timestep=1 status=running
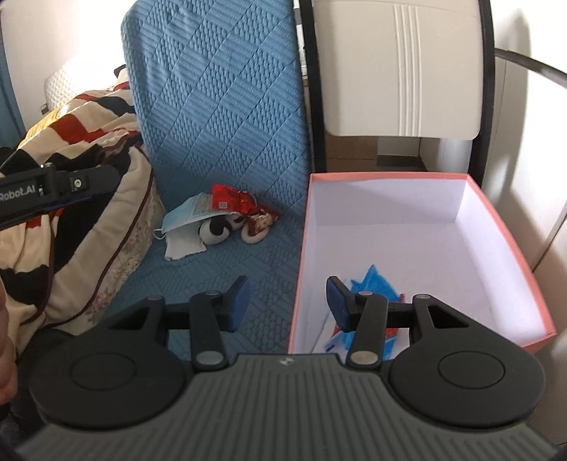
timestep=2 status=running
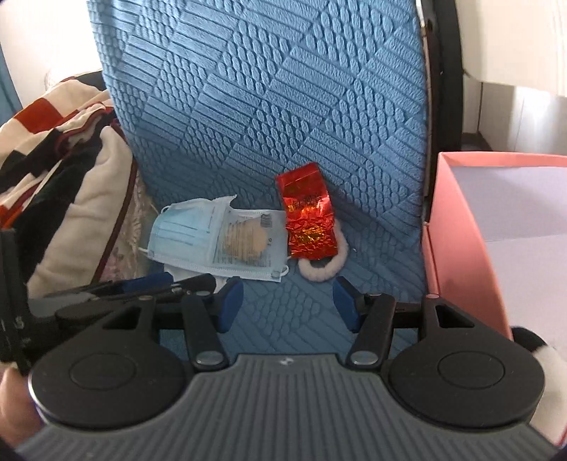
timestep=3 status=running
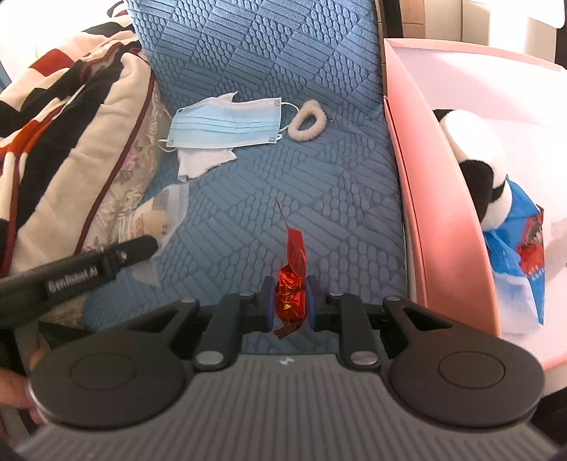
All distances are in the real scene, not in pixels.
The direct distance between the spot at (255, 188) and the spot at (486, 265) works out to 26.2 cm.
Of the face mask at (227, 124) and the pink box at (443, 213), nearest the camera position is the pink box.
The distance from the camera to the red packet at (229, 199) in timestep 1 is 49.9 cm.
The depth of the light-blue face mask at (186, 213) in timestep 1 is 51.6 cm.
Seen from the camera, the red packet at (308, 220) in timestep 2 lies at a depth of 28.6 cm.
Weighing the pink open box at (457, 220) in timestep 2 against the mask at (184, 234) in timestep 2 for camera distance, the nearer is the pink open box.
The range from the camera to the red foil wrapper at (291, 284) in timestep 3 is 13.6 cm.
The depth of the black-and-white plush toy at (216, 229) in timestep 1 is 48.7 cm.
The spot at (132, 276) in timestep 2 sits 29.9 cm from the camera.
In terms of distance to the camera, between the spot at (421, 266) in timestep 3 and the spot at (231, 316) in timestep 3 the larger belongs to the spot at (421, 266) in timestep 3.
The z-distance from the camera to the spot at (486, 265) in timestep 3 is 7.9 cm.
